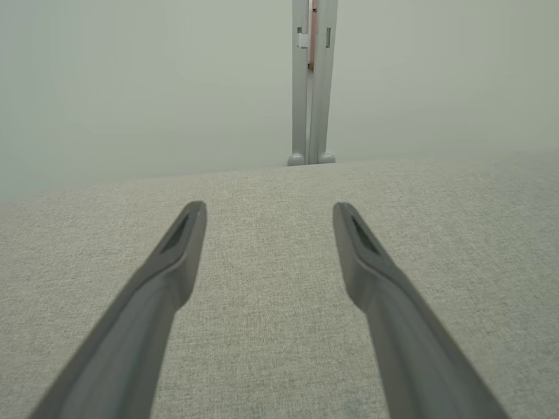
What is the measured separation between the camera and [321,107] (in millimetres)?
674

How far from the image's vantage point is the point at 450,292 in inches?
8.86

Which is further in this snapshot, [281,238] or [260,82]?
[260,82]

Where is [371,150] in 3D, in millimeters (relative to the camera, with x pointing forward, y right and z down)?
(747, 215, -140)

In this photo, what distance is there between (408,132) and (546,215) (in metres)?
0.475

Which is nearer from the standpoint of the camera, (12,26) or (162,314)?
(162,314)

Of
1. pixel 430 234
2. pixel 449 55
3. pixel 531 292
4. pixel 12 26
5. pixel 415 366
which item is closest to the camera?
pixel 415 366

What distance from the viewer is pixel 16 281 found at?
237mm

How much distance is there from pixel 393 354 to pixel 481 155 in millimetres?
454

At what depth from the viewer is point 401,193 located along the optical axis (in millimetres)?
336

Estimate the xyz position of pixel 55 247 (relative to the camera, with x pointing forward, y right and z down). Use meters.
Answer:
(0.272, -0.202, 0.035)

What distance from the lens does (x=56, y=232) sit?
29.0 centimetres

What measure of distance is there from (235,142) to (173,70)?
0.193 metres

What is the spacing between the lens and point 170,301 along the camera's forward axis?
7.4 centimetres

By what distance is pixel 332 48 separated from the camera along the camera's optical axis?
0.607 m

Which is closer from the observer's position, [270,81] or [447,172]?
[447,172]

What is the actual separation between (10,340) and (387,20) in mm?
710

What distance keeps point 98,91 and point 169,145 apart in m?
0.171

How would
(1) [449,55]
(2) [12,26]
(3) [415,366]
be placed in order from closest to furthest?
(3) [415,366], (2) [12,26], (1) [449,55]

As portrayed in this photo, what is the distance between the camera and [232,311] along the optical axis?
0.696 feet

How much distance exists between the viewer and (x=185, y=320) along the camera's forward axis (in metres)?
0.207

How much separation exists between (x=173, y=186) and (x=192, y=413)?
25.3 centimetres

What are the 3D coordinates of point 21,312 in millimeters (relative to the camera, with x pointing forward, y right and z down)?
(213, -184, 74)
